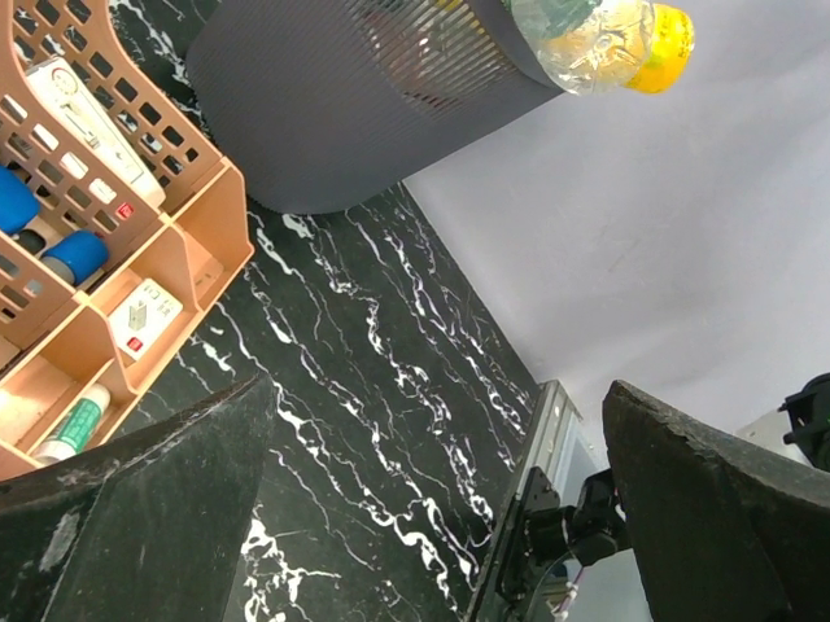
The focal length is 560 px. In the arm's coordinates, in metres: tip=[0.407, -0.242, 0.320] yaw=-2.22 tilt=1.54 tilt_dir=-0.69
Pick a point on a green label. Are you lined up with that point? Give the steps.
Green label: at (83, 417)
Going straight down, the gripper lands at: (3, 558)
Offset right in the image ≈ -0.005 m (measured parallel to the ground, though from here the point appears right of the landing spot)
Offset up in the image ≈ 0.065 m
Image right, in the arm's axes = (cos(yaw), sin(yaw)) = (cos(-2.22), sin(-2.22)) = (-0.605, -0.797)
Image up, in the arm's axes = (-sin(yaw), cos(yaw)) = (0.797, -0.605)
Move = offset right × image right + offset up × image up = -0.005 × (-0.605, -0.797) + 0.065 × (0.797, -0.605) = (0.055, -0.035) m
Goal = tip + move = (0.407, -0.242) + (0.055, -0.035) = (0.462, -0.277) m
Distance to move = √(0.055² + (-0.035)²) = 0.065 m
Lined up (within 0.02 m)? 0.065 ≥ 0.02, so no
